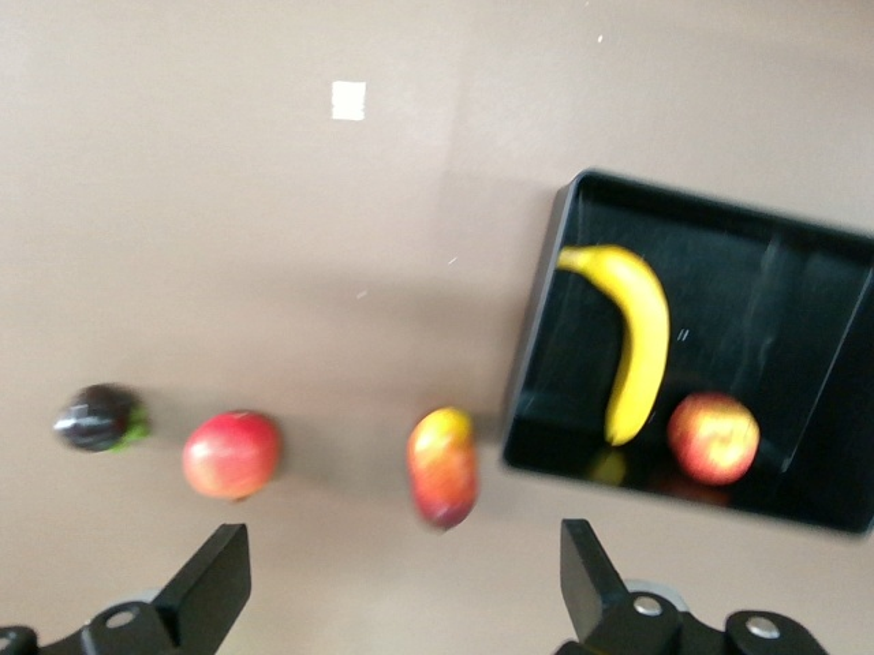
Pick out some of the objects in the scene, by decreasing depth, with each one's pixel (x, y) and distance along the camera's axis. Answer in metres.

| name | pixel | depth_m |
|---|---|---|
| black tray | [773, 313] | 0.490 |
| red apple | [441, 455] | 0.475 |
| purple eggplant | [101, 416] | 0.472 |
| red apple | [232, 456] | 0.468 |
| red apple | [712, 435] | 0.457 |
| white square paper | [348, 97] | 0.447 |
| yellow banana | [634, 287] | 0.441 |

